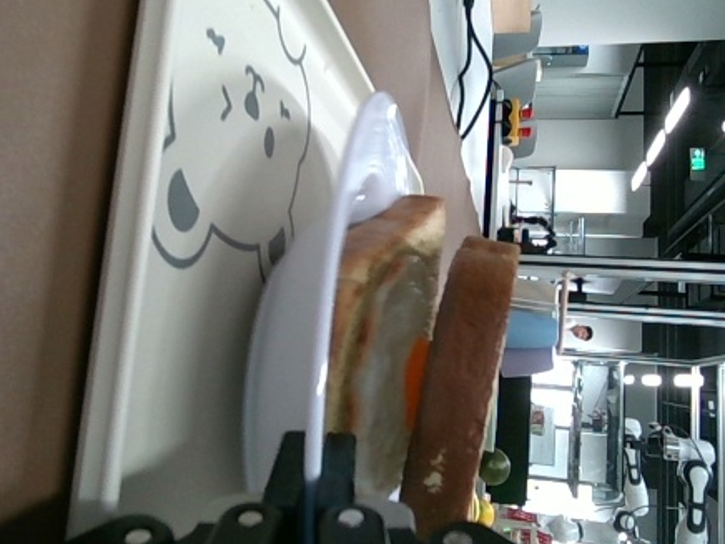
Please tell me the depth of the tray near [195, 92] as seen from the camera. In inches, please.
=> It's about 6.8 in away.
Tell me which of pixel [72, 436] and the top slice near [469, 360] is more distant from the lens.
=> The more distant is the top slice near [469, 360].
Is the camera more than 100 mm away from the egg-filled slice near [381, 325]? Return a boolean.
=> true
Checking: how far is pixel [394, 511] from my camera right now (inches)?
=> That's 5.4 in.
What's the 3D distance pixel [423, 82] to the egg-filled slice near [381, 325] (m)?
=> Around 0.388 m.
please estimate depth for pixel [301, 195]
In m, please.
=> It's about 0.262 m away.
